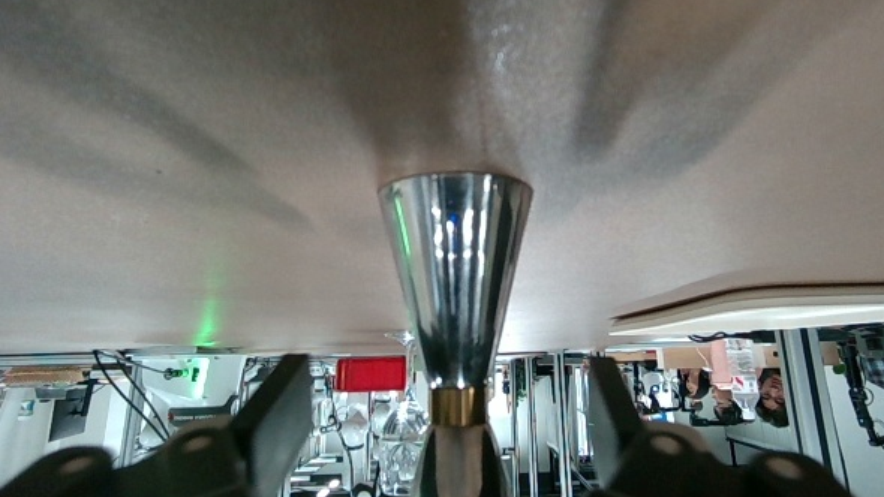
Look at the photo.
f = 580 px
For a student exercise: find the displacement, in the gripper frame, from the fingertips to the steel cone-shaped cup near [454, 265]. 0.004 m right, 0.045 m up, 0.026 m back.
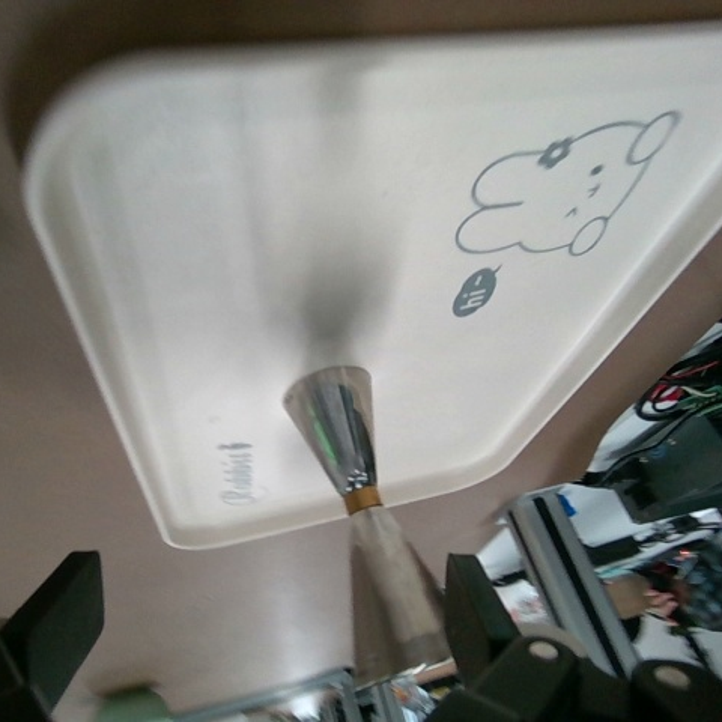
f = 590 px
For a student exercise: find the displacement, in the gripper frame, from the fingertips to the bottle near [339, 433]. 0.022 m right, 0.030 m up, 0.070 m forward.
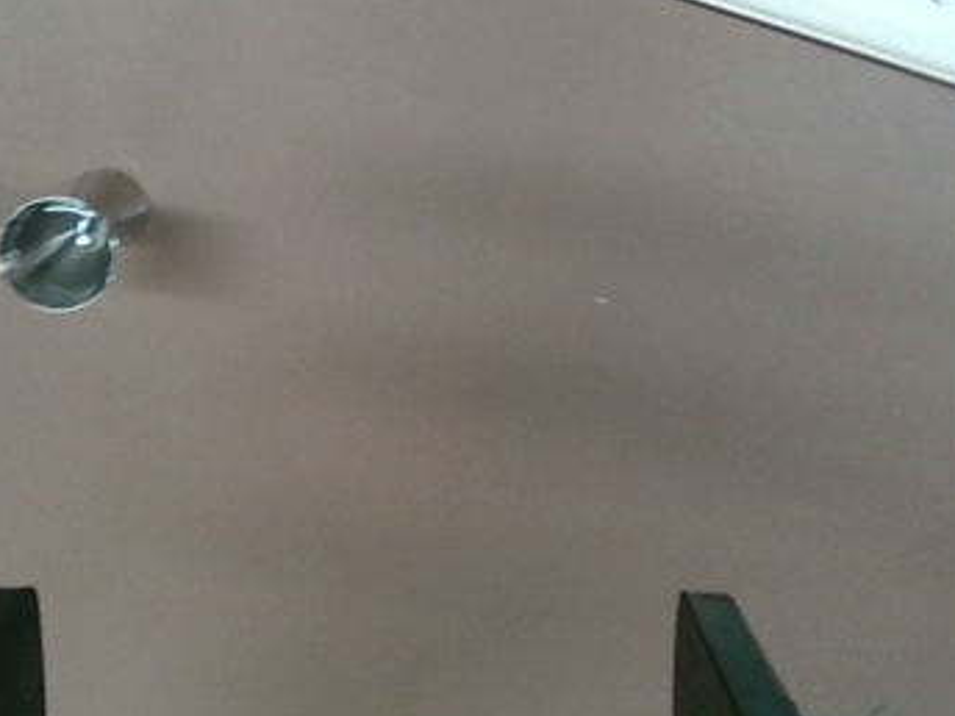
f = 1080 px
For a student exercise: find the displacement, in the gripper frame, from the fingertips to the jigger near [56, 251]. 0.141 m left, 0.038 m up, 0.279 m forward.
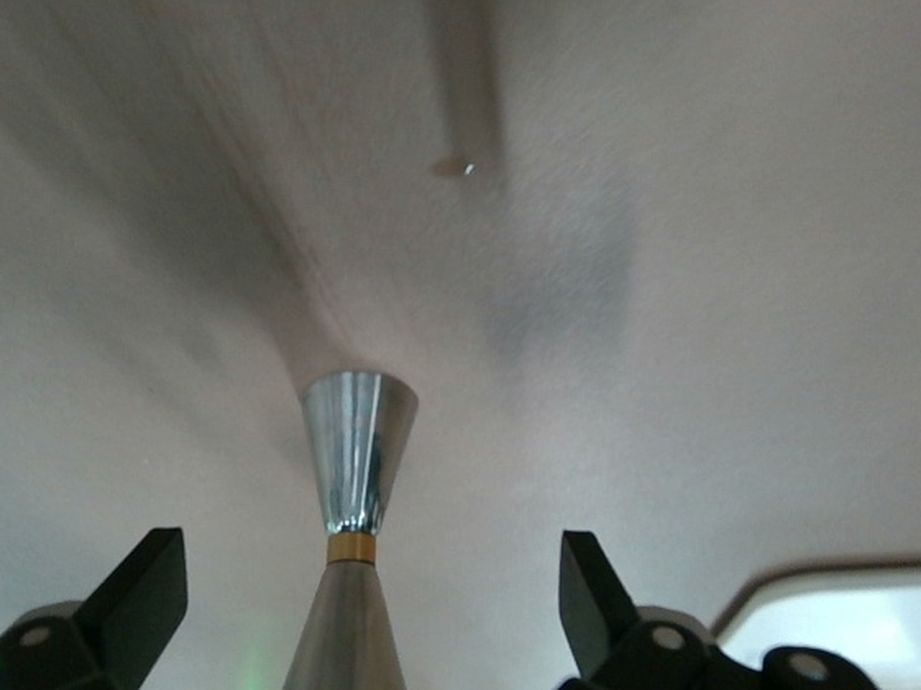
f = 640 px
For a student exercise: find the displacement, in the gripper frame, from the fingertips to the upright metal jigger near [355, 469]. 0.007 m left, 0.016 m up, 0.032 m forward.
